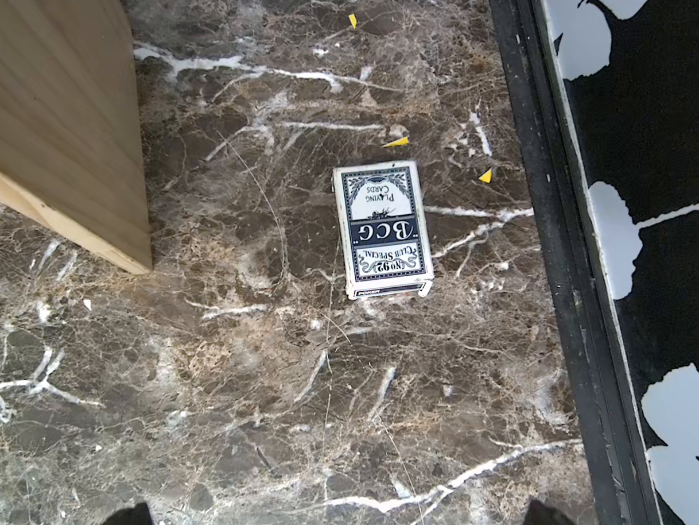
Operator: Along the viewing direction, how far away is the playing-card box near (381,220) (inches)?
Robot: 11.6 in
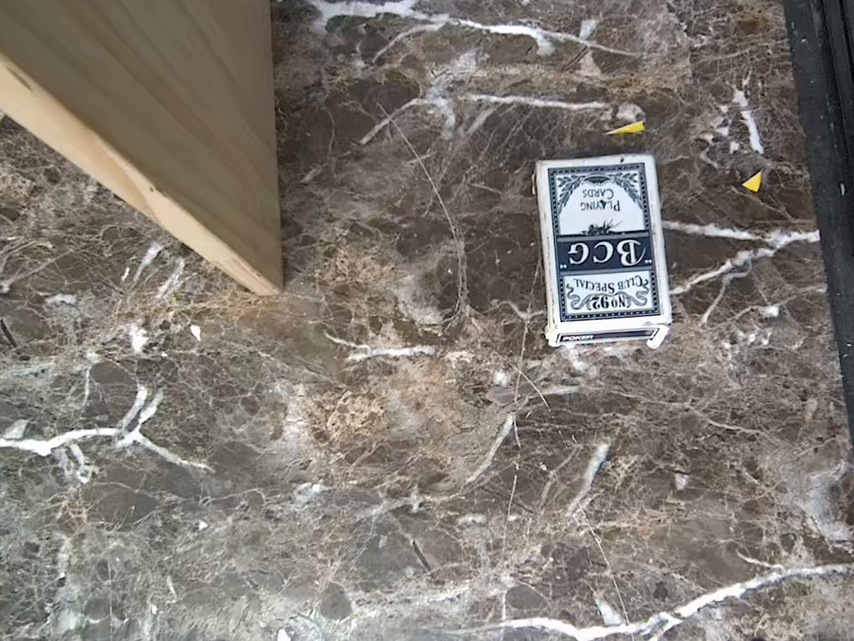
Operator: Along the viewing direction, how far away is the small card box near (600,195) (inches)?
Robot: 11.4 in
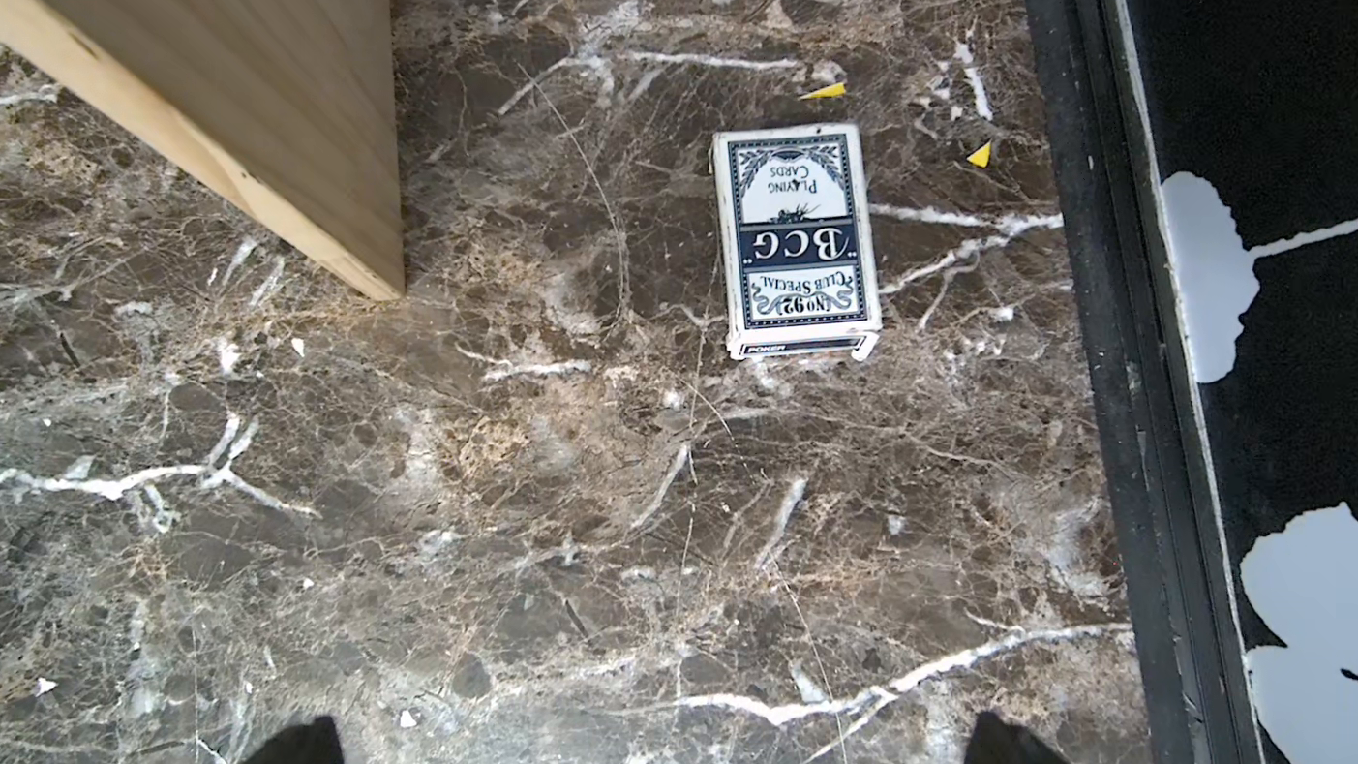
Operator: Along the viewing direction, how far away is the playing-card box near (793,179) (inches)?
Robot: 11.4 in
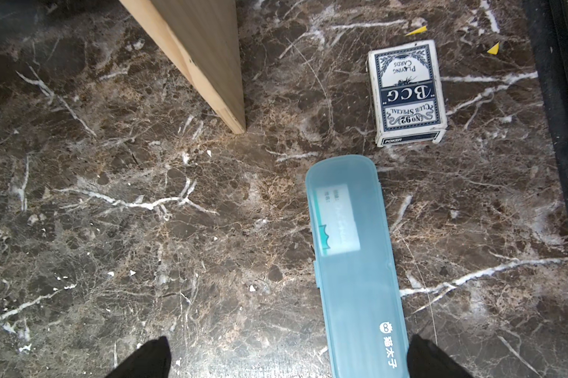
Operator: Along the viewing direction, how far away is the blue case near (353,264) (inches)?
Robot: 9.7 in
